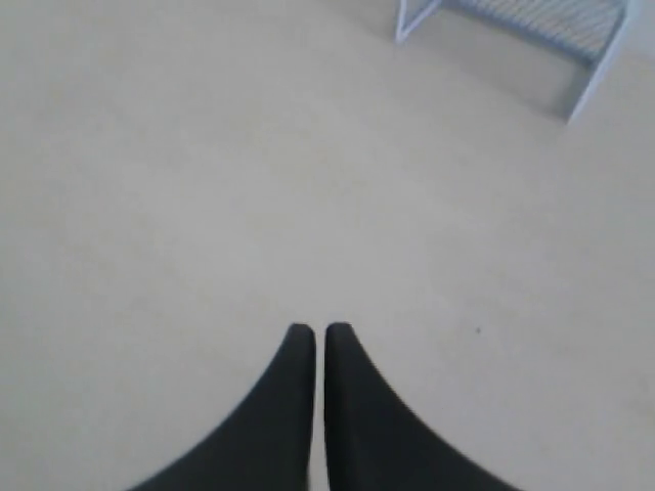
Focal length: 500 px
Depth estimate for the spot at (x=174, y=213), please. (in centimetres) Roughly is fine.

Maybe 46 centimetres.

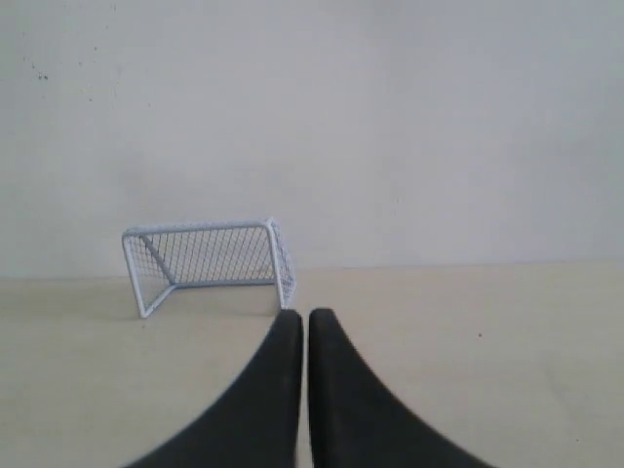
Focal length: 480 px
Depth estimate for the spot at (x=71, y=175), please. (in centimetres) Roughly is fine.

Maybe 74 centimetres.

